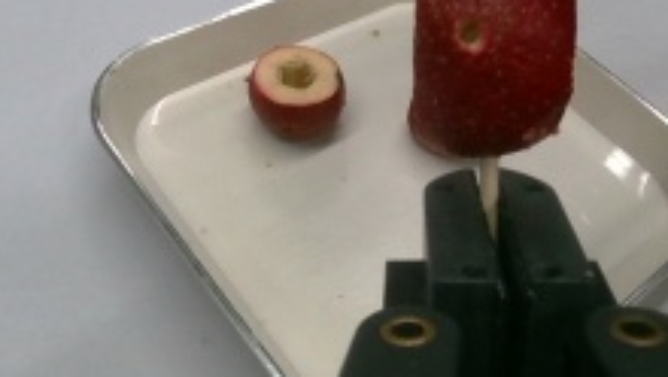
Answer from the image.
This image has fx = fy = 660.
The spot at pixel 62,74 and the spot at pixel 435,317: which is further from the camera? Reply in plain English.
The spot at pixel 62,74 lies farther out.
Please tell me the depth of the spot at pixel 393,214 as seen from the camera. Reply in plain English.
Somewhere near 0.196 metres.
What's the length of the vector from the spot at pixel 62,74 to the spot at pixel 435,317? Reply in plain English.
It comes to 0.190 metres.
is the spot at pixel 286,59 closer than 0.1 metres to the camera
Write 1 for yes and 0 for no.
0
